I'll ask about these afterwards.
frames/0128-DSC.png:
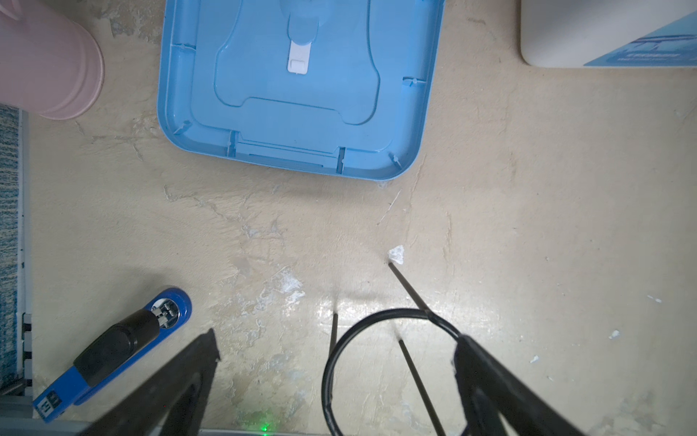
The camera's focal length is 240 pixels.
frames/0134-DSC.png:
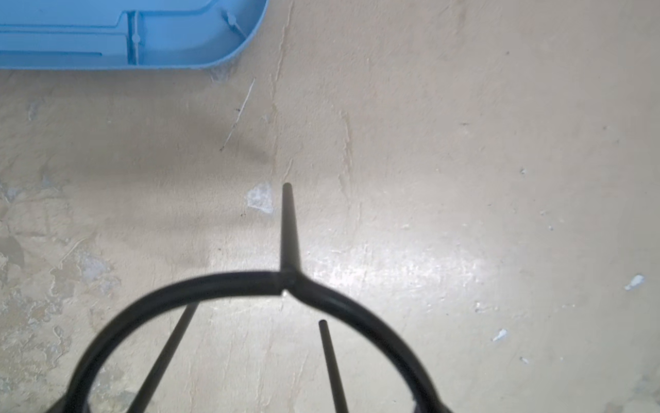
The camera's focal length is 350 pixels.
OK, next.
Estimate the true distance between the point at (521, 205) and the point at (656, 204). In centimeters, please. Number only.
7.4
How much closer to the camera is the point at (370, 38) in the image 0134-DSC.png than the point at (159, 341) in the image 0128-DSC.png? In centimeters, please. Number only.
5.1
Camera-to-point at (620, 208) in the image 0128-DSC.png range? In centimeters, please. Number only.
23.5
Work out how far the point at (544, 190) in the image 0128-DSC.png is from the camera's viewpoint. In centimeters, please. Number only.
23.6
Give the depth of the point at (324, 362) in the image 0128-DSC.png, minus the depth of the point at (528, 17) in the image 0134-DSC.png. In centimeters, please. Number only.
4.0
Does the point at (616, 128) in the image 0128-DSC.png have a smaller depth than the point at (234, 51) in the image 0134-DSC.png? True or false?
False.
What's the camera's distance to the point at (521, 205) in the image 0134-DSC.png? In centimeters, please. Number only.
22.7
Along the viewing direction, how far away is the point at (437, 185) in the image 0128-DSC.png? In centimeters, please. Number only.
23.8
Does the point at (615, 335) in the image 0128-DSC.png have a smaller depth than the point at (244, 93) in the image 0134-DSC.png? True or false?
False.
